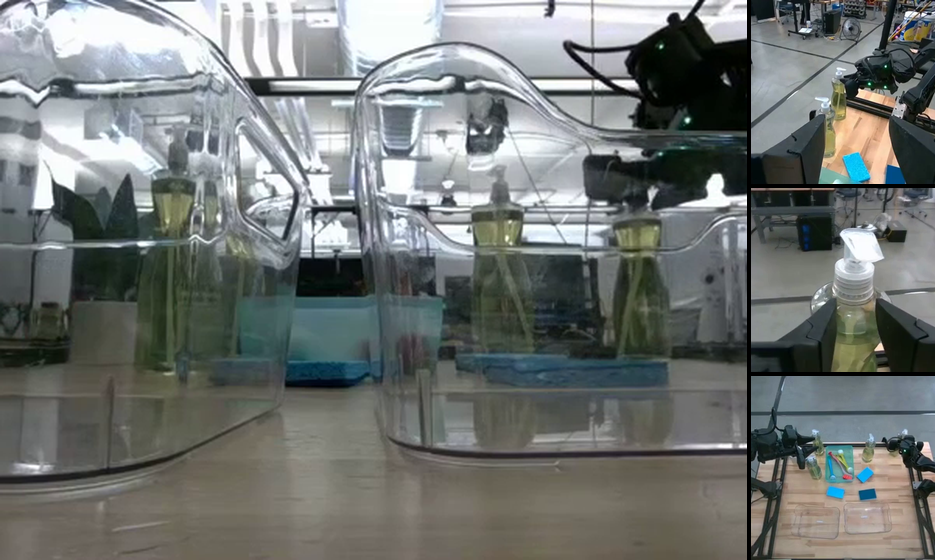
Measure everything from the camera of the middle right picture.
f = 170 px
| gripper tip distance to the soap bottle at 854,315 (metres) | 0.007 |
